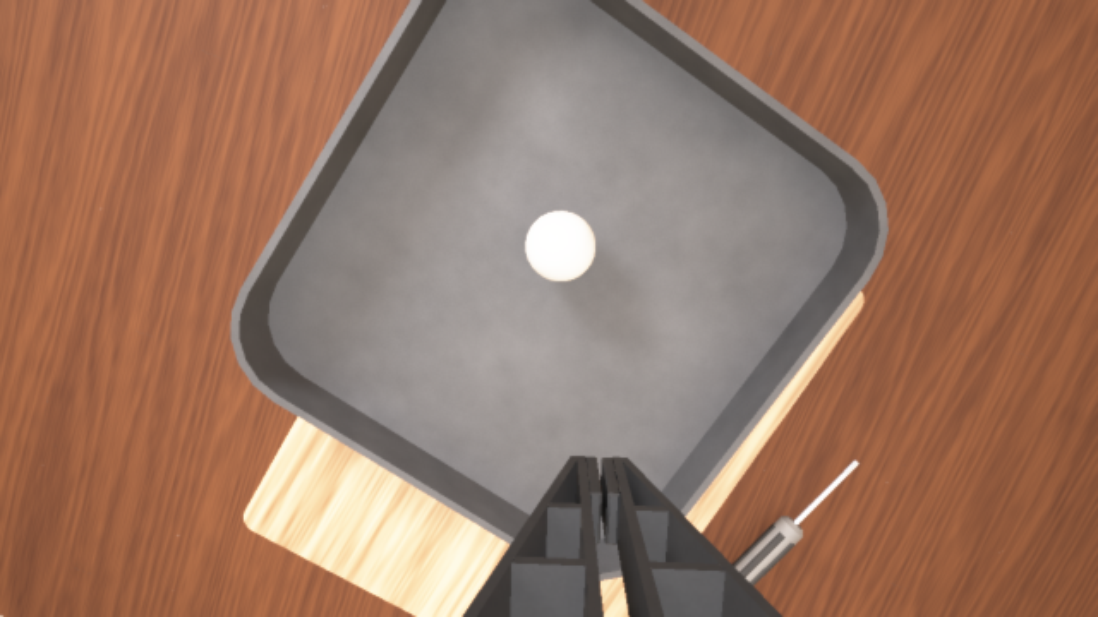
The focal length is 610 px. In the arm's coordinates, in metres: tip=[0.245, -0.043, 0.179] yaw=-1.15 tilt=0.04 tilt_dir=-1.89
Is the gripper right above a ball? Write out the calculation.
Ball: at (560, 245)
Where the gripper would land: (563, 293)
Error right in the image ≈ -0.004 m
Error up in the image ≈ 0.032 m
Image right, in the arm's axes = (cos(yaw), sin(yaw)) = (cos(-1.15), sin(-1.15)) = (0.408, -0.913)
Image up, in the arm's axes = (-sin(yaw), cos(yaw)) = (0.913, 0.408)
Move = error right * image right + error up * image up = -0.004 * (0.408, -0.913) + 0.032 * (0.913, 0.408) = (0.028, 0.017) m
New position = tip + move = (0.245, -0.043) + (0.028, 0.017) = (0.273, -0.026) m
Length of the move = sqrt(0.028^2 + 0.017^2) = 0.033 m
Lined up (within 0.02 m)? 0.033 >= 0.02, so no
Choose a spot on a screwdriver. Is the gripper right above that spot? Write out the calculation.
Screwdriver: at (779, 539)
Where the gripper would land: (563, 293)
Error right in the image ≈ 0.143 m
Error up in the image ≈ -0.153 m
Image right, in the arm's axes = (cos(yaw), sin(yaw)) = (cos(-1.15), sin(-1.15)) = (0.408, -0.913)
Image up, in the arm's axes = (-sin(yaw), cos(yaw)) = (0.913, 0.408)
Move = error right * image right + error up * image up = 0.143 * (0.408, -0.913) + (-0.153) * (0.913, 0.408) = (-0.081, -0.193) m
New position = tip + move = (0.245, -0.043) + (-0.081, -0.193) = (0.164, -0.236) m
Length of the move = sqrt((-0.081)^2 + (-0.193)^2) = 0.209 m
Lined up (within 0.02 m)? 0.209 >= 0.02, so no
